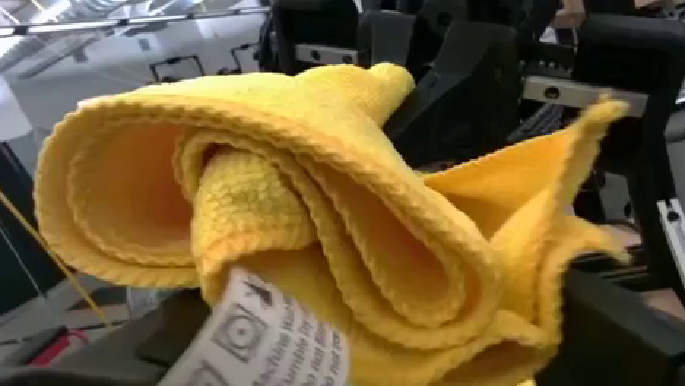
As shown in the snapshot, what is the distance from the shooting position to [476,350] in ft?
0.274

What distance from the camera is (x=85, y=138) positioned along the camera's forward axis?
0.288 feet

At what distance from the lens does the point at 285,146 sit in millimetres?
81

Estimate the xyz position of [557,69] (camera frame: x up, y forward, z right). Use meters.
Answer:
(0.055, 0.210, 0.096)

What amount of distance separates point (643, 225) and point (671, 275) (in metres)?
0.060

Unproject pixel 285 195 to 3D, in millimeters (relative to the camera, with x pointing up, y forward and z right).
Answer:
(0, 83, -10)

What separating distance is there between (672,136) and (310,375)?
0.849m

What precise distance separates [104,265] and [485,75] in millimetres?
159

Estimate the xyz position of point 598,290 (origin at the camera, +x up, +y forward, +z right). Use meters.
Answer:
(-0.016, 0.080, 0.043)

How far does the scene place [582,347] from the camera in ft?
0.251

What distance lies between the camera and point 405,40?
220 millimetres

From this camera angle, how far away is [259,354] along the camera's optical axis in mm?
69

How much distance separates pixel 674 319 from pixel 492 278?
2.6 centimetres

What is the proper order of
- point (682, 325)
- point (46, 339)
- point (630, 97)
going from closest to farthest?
point (682, 325) → point (630, 97) → point (46, 339)

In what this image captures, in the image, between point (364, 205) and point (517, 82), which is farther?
point (517, 82)

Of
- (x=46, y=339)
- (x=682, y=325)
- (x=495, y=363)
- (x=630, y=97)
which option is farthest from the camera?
(x=46, y=339)

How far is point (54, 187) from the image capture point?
0.091m

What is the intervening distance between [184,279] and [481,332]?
0.187 ft

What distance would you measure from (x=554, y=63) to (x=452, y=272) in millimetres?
169

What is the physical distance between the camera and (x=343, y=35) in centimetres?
24.9

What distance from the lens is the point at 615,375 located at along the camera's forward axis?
2.71 inches

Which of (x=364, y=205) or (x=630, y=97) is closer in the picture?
(x=364, y=205)

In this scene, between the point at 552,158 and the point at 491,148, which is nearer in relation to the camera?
the point at 552,158
